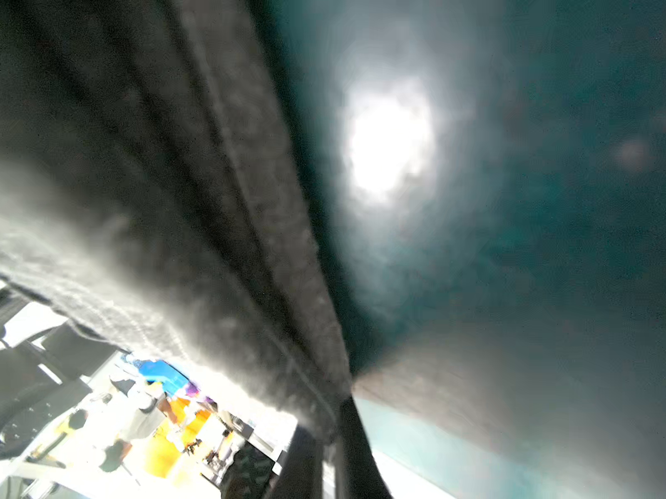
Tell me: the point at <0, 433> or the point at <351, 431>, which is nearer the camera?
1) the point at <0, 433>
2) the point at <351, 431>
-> 2
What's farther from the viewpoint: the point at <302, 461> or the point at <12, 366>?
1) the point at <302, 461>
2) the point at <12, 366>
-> 2
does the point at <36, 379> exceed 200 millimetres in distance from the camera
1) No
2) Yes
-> 2
